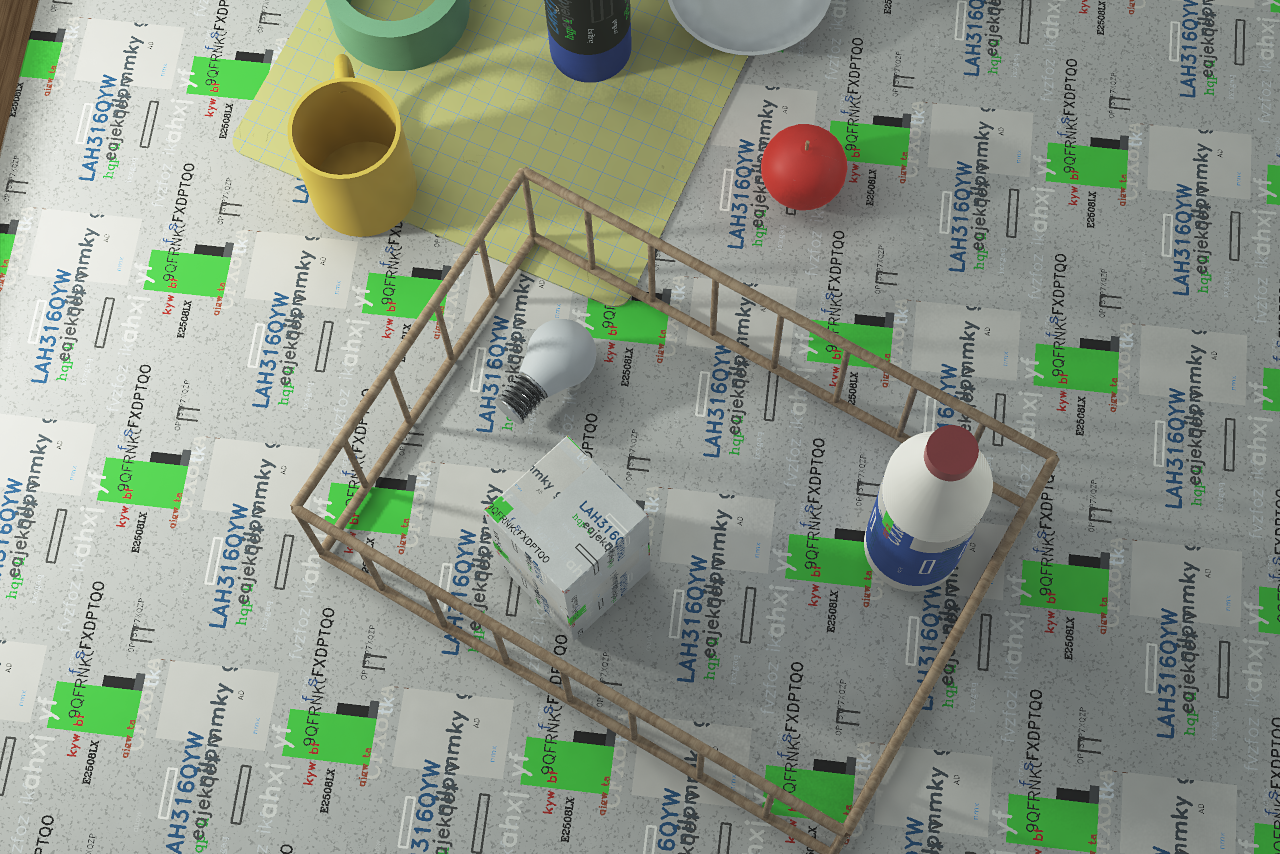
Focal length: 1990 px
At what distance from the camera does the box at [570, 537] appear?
In camera coordinates, the box at [570, 537] has a depth of 120 cm.
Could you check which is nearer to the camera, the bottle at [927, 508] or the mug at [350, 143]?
Depth-wise, of the bottle at [927, 508] and the mug at [350, 143], the nearer is the bottle.
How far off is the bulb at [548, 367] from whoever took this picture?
The depth of the bulb at [548, 367] is 133 cm.
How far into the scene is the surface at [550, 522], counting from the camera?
The distance between the lens and the surface at [550, 522] is 120 cm.
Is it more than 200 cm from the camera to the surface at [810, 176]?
no
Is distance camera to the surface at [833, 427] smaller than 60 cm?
no
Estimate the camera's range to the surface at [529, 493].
From the lens, the surface at [529, 493] is about 121 cm away.
